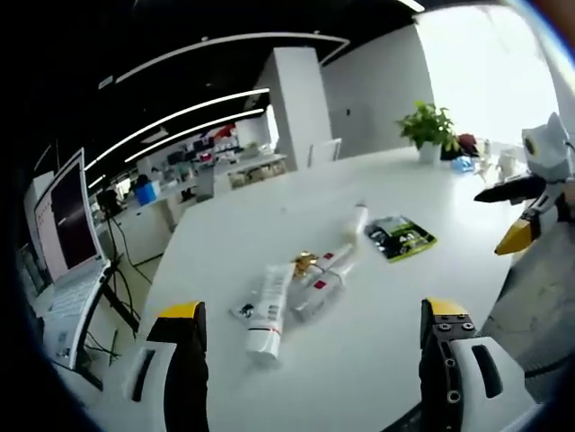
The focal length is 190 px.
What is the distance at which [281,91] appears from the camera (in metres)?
2.25

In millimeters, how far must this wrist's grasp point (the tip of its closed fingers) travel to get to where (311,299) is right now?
129

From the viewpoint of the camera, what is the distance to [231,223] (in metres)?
0.61

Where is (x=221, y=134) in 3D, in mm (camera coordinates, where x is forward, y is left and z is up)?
(4856, 2517, 2589)

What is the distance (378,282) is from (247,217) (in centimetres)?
48.7

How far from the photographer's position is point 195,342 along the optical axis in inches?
2.50

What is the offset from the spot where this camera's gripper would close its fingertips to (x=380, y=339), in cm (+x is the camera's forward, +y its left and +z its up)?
(6.2, -9.3, -9.2)

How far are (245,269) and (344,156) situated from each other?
3371 millimetres

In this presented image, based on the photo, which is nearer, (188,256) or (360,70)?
(188,256)

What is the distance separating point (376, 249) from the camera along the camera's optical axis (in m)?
0.34

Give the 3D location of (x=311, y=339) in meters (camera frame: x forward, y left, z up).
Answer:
(0.209, -0.007, -0.150)

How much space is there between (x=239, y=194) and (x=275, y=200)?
0.31 metres

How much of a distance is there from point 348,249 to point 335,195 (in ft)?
1.15

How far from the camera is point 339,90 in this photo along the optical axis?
8.970 ft

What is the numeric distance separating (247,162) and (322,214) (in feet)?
8.00

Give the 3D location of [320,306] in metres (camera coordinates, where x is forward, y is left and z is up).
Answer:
(0.252, -0.020, -0.120)

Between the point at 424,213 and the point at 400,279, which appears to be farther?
the point at 424,213

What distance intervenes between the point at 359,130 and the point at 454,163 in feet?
7.92

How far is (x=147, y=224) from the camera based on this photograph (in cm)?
188.1

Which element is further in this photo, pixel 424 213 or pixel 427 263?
pixel 424 213

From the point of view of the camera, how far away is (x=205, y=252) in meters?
0.46

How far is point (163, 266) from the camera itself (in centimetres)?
42.7

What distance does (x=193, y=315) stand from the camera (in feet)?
0.27

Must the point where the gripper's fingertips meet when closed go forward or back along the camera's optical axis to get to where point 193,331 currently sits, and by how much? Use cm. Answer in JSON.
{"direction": "back", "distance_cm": 5.6}

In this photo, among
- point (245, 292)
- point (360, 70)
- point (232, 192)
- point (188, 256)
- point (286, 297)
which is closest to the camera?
point (286, 297)

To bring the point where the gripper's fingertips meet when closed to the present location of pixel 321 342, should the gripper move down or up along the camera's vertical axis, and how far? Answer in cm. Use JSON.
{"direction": "down", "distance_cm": 9.9}

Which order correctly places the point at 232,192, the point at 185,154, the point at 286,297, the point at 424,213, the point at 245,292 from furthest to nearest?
the point at 185,154
the point at 232,192
the point at 424,213
the point at 245,292
the point at 286,297
